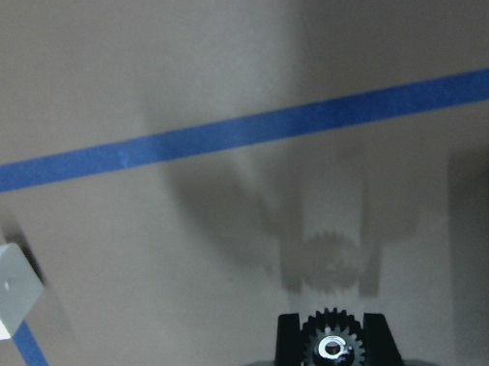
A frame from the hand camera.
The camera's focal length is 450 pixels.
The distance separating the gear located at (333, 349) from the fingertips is 1.1cm.
